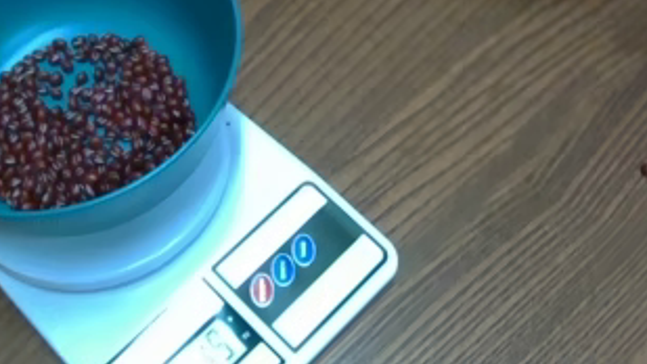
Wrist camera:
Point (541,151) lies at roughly 39.1 centimeters from the camera.
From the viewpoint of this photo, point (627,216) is 37.6 centimeters away.
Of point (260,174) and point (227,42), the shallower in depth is point (227,42).
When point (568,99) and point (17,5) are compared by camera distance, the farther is point (568,99).
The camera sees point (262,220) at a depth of 33.5 centimeters.
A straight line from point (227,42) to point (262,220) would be 8.9 centimeters long.
